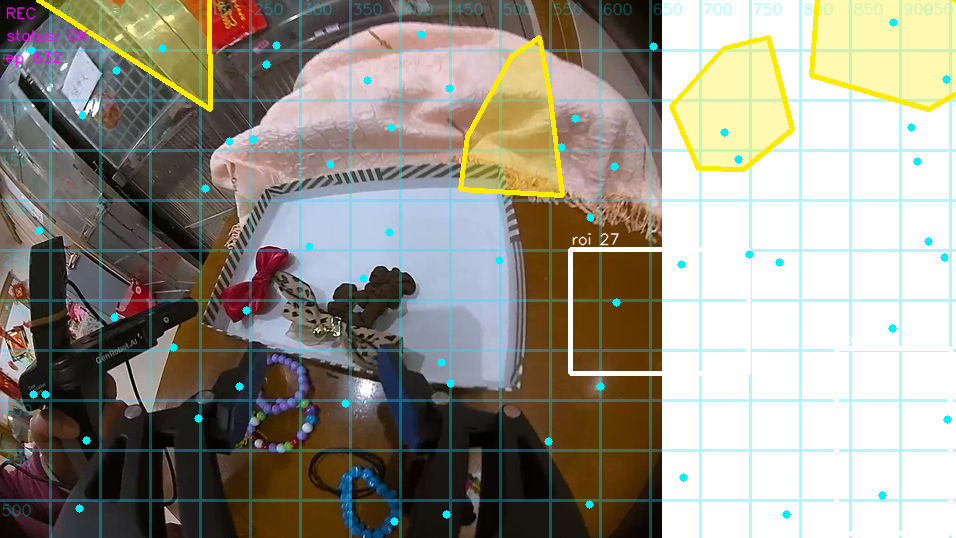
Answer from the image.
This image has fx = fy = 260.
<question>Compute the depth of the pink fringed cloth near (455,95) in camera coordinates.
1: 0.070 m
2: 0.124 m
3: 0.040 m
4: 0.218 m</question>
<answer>4: 0.218 m</answer>
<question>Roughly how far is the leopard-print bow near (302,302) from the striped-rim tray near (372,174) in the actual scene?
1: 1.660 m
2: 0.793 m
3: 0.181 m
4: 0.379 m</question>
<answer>3: 0.181 m</answer>
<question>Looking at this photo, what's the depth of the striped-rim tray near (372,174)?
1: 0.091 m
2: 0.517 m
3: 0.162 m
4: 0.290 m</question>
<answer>4: 0.290 m</answer>
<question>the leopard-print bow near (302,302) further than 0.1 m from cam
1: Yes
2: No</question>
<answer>1: Yes</answer>
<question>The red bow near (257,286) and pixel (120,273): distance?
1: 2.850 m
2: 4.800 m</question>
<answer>1: 2.850 m</answer>
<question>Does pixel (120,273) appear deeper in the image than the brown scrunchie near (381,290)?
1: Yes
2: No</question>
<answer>1: Yes</answer>
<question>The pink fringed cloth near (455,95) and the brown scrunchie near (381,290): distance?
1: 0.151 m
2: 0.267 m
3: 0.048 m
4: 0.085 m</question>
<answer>2: 0.267 m</answer>
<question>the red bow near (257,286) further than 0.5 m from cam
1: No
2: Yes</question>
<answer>1: No</answer>
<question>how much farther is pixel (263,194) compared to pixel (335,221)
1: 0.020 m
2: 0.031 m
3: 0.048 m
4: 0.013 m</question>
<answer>3: 0.048 m</answer>
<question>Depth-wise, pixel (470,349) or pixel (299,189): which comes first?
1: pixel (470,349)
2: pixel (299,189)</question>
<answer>1: pixel (470,349)</answer>
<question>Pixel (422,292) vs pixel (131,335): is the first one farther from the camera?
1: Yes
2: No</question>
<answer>1: Yes</answer>
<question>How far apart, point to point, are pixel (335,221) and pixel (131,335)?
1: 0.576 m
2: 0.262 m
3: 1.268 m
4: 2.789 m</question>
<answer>2: 0.262 m</answer>
